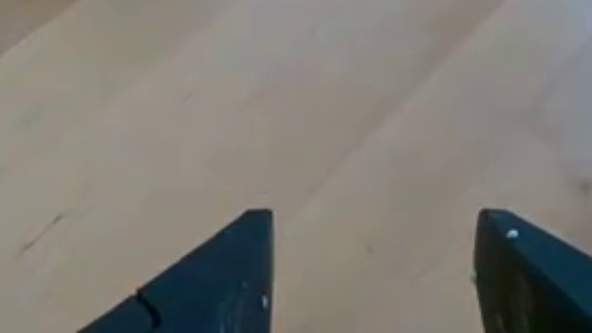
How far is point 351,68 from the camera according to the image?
351mm

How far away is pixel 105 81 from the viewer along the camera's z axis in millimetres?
319

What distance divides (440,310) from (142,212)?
0.137 meters

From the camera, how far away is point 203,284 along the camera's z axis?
80 mm

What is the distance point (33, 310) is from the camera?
10.95 inches

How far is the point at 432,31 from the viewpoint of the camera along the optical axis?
370 millimetres

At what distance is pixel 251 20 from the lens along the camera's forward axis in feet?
1.142

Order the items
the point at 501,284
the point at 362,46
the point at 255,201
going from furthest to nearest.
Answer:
1. the point at 362,46
2. the point at 255,201
3. the point at 501,284

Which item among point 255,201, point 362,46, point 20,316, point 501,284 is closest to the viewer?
point 501,284

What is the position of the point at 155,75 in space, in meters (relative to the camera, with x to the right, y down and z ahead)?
(-0.065, -0.043, 0.326)

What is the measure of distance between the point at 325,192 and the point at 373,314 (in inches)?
2.27

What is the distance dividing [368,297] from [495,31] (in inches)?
6.51

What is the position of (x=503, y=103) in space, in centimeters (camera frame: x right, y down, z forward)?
(10.7, -3.3, 36.3)

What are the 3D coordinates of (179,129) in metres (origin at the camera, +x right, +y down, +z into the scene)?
(-0.053, -0.017, 0.319)

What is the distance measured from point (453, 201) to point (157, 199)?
13.8 cm

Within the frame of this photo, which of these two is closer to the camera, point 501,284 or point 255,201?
point 501,284

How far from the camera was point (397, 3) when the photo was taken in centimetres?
37.2

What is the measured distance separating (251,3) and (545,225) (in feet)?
0.593

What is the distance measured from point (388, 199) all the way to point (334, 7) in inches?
4.14

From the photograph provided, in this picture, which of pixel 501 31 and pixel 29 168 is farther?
pixel 501 31

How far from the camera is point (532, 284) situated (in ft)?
0.279

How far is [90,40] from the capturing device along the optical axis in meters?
0.325
